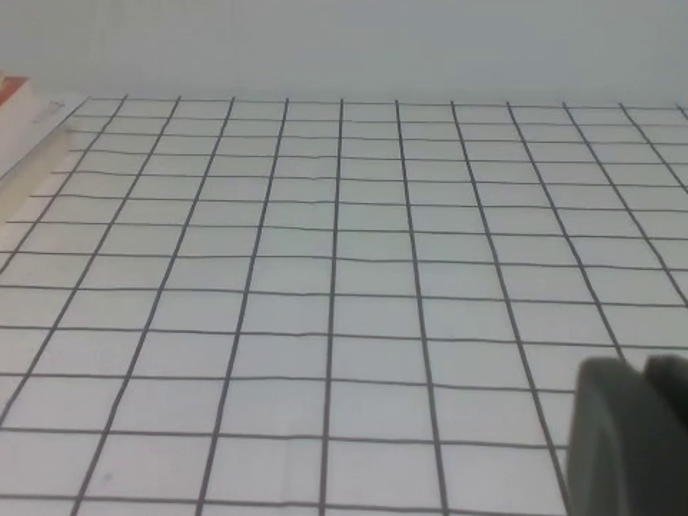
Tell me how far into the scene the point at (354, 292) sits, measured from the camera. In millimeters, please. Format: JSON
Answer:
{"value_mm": 481}
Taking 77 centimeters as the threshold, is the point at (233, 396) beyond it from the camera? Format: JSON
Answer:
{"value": false}
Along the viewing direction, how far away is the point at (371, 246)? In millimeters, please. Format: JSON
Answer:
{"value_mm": 529}
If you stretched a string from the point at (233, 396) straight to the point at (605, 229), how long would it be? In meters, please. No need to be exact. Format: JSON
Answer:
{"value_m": 0.28}
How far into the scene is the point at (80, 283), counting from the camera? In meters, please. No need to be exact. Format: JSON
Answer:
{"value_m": 0.49}
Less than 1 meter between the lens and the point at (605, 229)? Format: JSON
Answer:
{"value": true}
